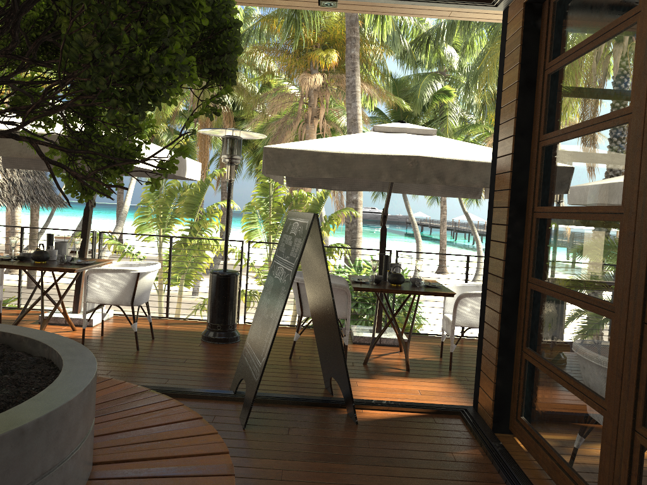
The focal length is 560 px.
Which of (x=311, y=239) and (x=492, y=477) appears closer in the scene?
(x=492, y=477)

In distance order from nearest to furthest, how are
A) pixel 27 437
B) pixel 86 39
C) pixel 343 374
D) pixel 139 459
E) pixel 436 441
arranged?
pixel 86 39 < pixel 27 437 < pixel 139 459 < pixel 436 441 < pixel 343 374

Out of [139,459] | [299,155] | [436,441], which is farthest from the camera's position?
[299,155]

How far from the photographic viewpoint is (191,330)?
614 centimetres

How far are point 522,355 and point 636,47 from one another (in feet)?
6.50

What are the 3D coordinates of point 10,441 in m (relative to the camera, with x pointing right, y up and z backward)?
(-0.74, -0.50, -1.33)

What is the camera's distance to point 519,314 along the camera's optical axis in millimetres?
3682

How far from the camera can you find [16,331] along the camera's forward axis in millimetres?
2256

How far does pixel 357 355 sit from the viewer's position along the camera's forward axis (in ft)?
18.2

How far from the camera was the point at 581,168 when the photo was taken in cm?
298

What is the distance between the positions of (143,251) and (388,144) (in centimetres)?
3819

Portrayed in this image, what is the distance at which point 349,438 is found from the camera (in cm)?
351

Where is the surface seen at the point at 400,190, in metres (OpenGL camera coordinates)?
(0.92, 0.49, -6.67)

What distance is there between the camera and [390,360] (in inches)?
213

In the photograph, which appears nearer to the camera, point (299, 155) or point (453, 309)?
point (299, 155)

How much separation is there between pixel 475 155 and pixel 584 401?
2219mm

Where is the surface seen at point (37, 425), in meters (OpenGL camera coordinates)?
(-0.72, -0.49, -1.41)

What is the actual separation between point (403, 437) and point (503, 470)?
25.8 inches

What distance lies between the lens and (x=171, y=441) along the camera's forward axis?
2077 millimetres

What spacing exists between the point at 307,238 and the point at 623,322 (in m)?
1.85

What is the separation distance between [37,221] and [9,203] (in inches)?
152

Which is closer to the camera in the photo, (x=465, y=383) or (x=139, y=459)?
(x=139, y=459)

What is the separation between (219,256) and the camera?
28.0 metres
